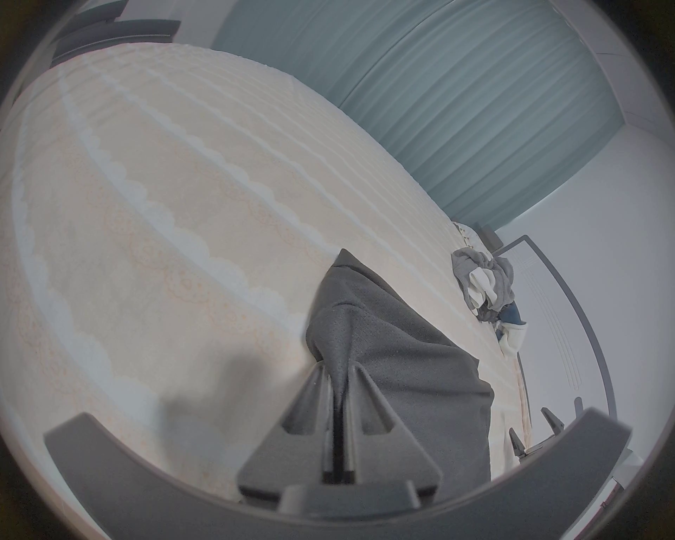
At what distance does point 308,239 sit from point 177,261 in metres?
0.095

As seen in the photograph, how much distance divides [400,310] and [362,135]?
2.846 ft

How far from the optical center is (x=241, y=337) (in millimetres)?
82

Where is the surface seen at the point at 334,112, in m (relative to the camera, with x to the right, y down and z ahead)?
(-0.010, -0.713, 0.668)

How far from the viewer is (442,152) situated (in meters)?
1.132

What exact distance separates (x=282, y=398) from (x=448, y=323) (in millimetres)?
264

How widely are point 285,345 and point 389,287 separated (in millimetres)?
104

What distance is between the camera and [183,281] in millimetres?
76

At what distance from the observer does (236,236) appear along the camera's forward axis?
0.108 meters

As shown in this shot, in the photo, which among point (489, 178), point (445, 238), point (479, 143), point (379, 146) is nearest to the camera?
point (445, 238)

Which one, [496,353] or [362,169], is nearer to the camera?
[362,169]

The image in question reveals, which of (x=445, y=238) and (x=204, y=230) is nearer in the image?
(x=204, y=230)

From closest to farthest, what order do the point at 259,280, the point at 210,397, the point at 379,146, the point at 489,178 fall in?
the point at 210,397, the point at 259,280, the point at 379,146, the point at 489,178

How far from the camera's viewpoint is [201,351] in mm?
67

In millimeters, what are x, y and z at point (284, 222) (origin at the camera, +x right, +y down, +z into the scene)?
(-42, -38, 140)

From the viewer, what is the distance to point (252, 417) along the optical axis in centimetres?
6.5

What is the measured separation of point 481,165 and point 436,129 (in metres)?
0.460

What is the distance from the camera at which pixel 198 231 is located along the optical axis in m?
0.092

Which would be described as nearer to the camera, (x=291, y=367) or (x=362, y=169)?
(x=291, y=367)

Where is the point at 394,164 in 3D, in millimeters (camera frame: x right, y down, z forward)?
(276, -506, 781)

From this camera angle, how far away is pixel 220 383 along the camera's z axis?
65mm

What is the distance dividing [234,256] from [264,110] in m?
0.299

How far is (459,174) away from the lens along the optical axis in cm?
119.4
